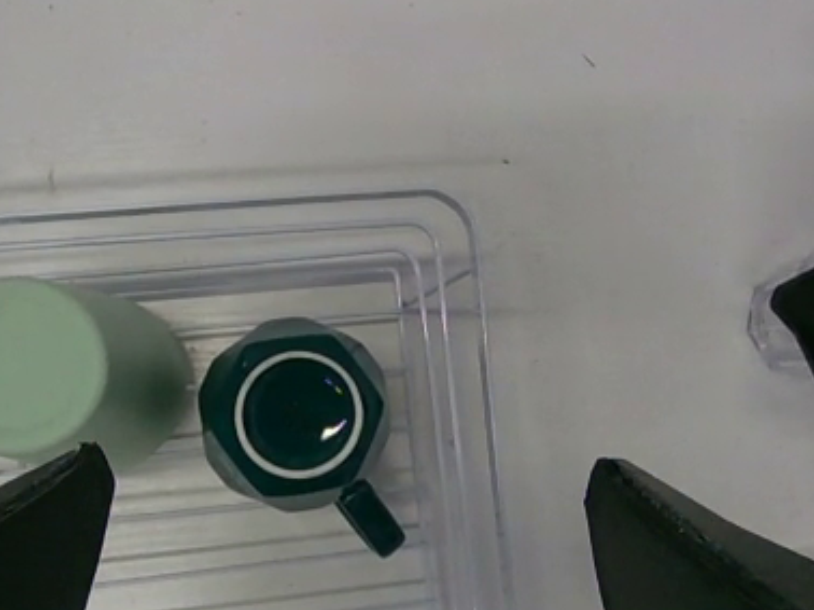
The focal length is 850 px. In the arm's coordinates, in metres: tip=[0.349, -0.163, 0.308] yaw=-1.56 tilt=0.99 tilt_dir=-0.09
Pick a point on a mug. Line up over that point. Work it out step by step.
Mug: at (293, 397)
Going straight down, the gripper lands at: (299, 465)
Gap right in the image ≈ -0.003 m
Gap up in the image ≈ 0.024 m
Image right, in the arm's axes = (cos(yaw), sin(yaw)) = (cos(-1.56), sin(-1.56)) = (0.011, -1.000)
Image up, in the arm's axes = (-sin(yaw), cos(yaw)) = (1.000, 0.011)
Move = gap right × image right + gap up × image up = -0.003 × (0.011, -1.000) + 0.024 × (1.000, 0.011) = (0.024, 0.003) m
New position = tip + move = (0.349, -0.163) + (0.024, 0.003) = (0.373, -0.160) m
Distance to move = √(0.024² + 0.003²) = 0.024 m
Lined up already (within 0.02 m)? 0.024 ≥ 0.02, so no
